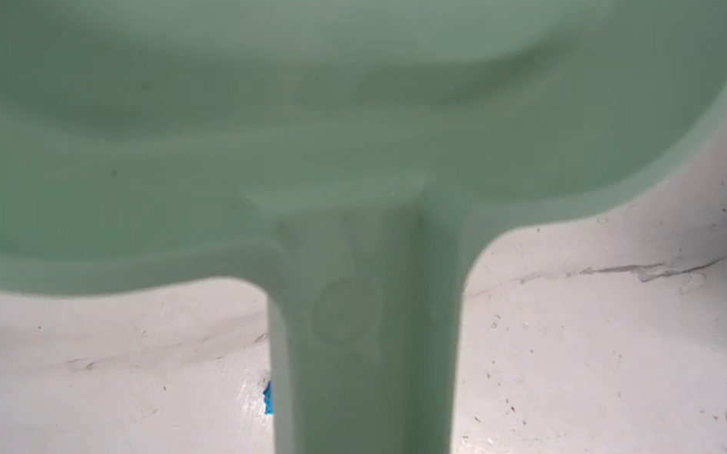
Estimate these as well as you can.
If I drew a straight line from the surface at x=539, y=340 to the surface at x=616, y=318, how long would it be?
[A] 1.3 in
[B] 1.9 in
Answer: A
Give me the range from the camera to the surface at x=539, y=340.
[A] 9.7 in
[B] 6.0 in
Answer: A
How far back from the lens is the surface at x=616, y=318?
[A] 4.8 in
[B] 9.6 in
Answer: B
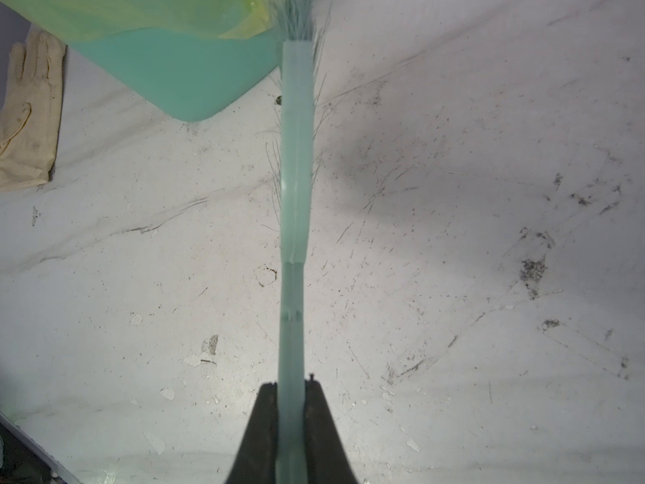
If I drew a straight line from the surface at x=258, y=79 to the surface at x=592, y=171, how long would it be?
[A] 6.4 in
[B] 11.8 in
Answer: B
Give me the range from the camera to the surface at x=620, y=472.
[A] 13.0 in
[B] 8.2 in
Answer: B
How far back from the lens is the surface at x=615, y=411?
[A] 12.8 in
[B] 8.4 in
Answer: B
